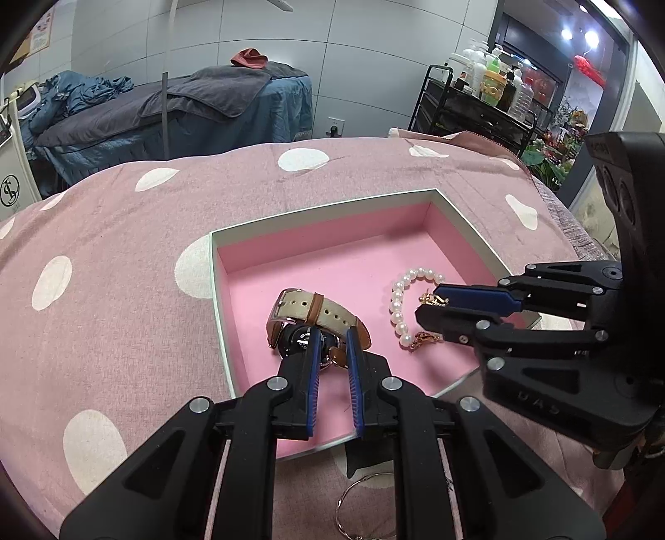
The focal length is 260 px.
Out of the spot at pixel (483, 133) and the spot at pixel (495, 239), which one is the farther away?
The spot at pixel (483, 133)
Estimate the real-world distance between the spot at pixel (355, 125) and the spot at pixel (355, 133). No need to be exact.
5 centimetres
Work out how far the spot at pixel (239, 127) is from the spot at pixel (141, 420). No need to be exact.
74 centimetres
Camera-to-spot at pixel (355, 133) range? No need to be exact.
121 centimetres
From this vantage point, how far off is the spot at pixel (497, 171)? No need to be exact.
36 centimetres
